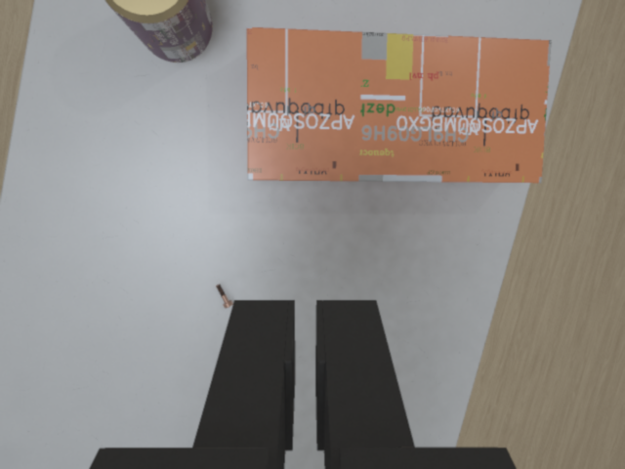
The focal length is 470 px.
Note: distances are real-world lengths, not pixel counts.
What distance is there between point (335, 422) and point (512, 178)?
1.284ft

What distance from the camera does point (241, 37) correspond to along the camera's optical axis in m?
0.438

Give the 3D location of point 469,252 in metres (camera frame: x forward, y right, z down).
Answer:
(0.488, 0.163, 0.019)

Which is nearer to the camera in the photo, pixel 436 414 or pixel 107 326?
pixel 107 326

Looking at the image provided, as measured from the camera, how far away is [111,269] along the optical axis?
1.483 feet

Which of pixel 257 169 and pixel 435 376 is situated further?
pixel 435 376

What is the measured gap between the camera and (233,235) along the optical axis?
0.460 metres

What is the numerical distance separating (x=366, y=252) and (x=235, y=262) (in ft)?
0.431

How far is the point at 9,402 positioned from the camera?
0.457m

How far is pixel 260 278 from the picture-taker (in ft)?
1.537

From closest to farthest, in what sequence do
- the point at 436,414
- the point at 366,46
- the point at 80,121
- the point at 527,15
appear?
the point at 366,46 < the point at 80,121 < the point at 527,15 < the point at 436,414

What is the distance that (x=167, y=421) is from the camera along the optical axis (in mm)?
477

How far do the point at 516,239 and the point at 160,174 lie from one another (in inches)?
48.71

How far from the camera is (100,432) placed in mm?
471

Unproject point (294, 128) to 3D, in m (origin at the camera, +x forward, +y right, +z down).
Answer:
(0.385, -0.015, -0.087)

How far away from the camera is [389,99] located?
15.37 inches

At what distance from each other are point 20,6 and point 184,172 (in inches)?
43.58
